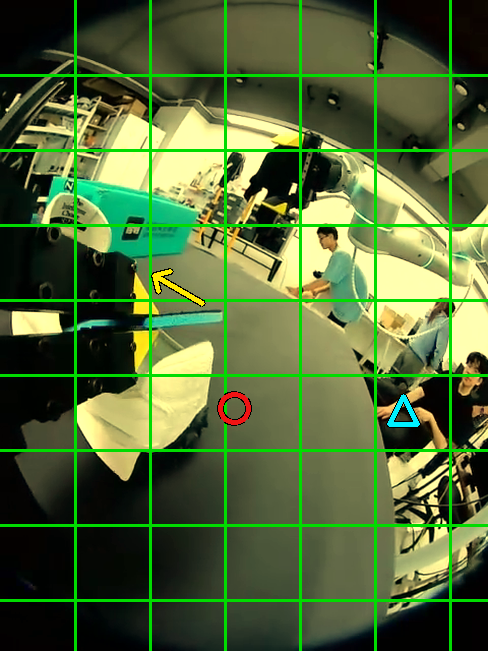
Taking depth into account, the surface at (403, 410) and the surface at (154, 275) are 1.46 m apart.
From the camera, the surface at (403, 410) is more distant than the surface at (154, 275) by 0.51 m.
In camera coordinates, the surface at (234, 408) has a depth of 0.24 m.
